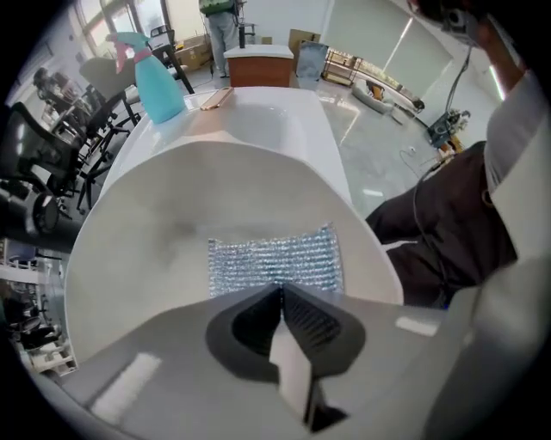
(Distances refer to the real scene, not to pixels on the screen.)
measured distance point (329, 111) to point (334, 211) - 2209mm
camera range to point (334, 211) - 110mm
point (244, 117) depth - 185mm
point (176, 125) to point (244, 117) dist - 133mm
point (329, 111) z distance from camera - 1498mm
